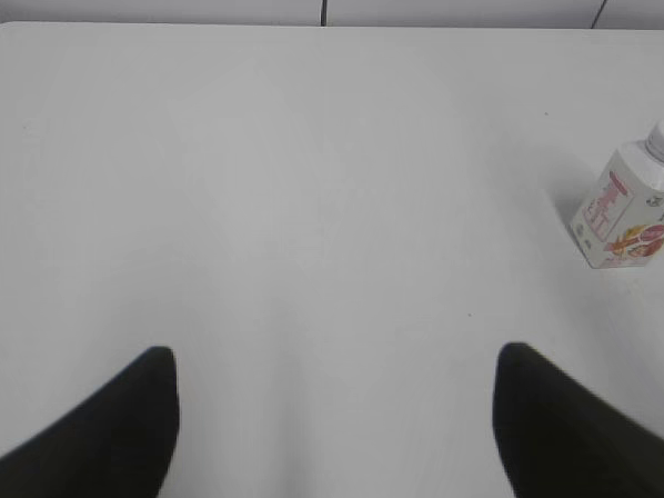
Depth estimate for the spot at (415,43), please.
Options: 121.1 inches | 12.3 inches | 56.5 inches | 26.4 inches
26.4 inches
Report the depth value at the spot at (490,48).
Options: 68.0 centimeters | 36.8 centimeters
68.0 centimeters
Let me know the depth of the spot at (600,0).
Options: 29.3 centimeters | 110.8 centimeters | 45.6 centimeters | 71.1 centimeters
71.1 centimeters
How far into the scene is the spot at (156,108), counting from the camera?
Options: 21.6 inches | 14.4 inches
21.6 inches
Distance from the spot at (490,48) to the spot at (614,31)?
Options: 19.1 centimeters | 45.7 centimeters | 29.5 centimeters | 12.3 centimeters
19.1 centimeters
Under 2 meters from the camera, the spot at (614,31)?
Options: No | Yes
Yes
